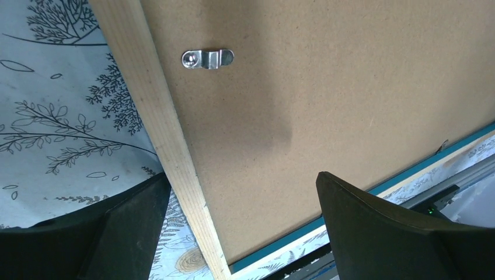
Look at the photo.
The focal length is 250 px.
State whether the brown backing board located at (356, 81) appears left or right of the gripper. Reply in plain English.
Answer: Right, as far as I can tell.
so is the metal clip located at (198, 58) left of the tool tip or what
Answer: Yes.
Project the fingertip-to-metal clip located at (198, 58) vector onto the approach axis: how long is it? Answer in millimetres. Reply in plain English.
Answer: Close to 19 mm.
